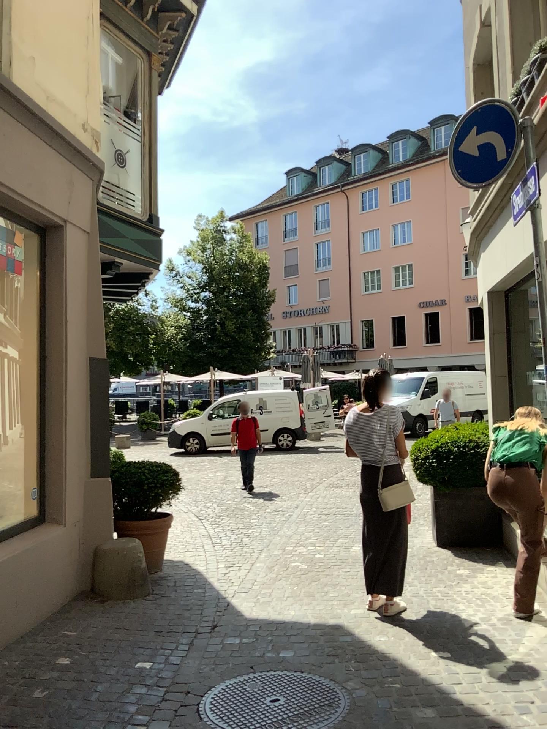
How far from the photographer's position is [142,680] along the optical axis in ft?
10.5

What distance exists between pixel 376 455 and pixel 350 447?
22 cm

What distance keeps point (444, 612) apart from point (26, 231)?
12.9 ft

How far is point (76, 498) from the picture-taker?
4.65 m

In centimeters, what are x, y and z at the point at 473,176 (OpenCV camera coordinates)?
(131, -123, 400)

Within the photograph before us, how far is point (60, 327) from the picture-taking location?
4.59 m

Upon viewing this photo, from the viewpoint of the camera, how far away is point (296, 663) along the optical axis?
3318 millimetres

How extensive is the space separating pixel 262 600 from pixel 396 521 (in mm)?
1151

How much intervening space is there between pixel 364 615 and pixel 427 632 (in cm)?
52

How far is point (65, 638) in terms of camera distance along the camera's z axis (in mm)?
3828

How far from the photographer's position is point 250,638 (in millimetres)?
3723

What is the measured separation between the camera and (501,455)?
400 cm

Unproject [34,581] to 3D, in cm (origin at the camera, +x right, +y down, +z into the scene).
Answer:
(-159, 145, 400)

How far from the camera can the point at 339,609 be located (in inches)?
166

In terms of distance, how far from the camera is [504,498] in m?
3.99

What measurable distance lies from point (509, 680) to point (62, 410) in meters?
3.42

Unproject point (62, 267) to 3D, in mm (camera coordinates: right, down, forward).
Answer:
(-1609, -719, 4594)

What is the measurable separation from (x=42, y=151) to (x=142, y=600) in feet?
11.0
